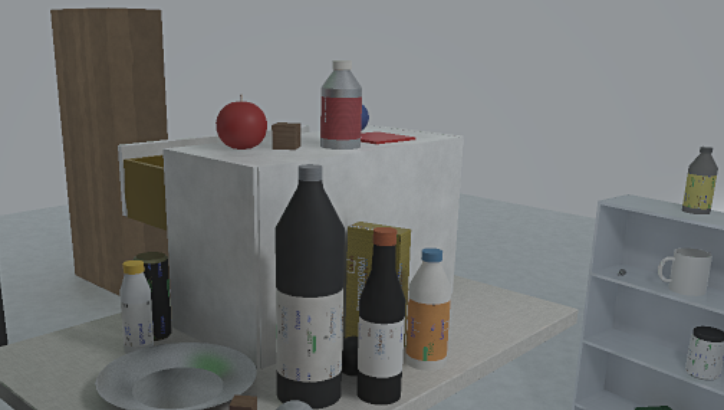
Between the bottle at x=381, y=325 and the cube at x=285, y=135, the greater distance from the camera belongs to the cube.
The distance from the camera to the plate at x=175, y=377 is 39 in.
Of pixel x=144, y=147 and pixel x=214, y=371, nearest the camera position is pixel x=214, y=371.
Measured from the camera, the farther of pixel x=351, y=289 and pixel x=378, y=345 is pixel x=351, y=289.
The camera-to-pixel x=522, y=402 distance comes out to 104 in.
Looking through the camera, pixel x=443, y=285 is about 40 in away.
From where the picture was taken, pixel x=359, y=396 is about 38 in away.
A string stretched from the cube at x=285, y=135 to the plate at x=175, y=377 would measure 16 in.
